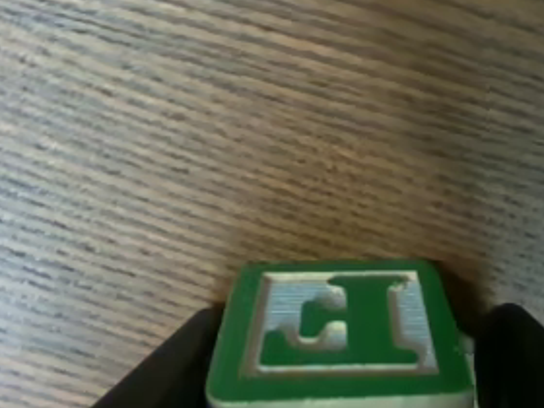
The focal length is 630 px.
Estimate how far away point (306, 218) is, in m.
0.095
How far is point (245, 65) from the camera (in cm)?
8.8
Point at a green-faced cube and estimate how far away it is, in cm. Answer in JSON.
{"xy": [340, 383], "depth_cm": 7.2}
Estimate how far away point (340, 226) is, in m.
0.096
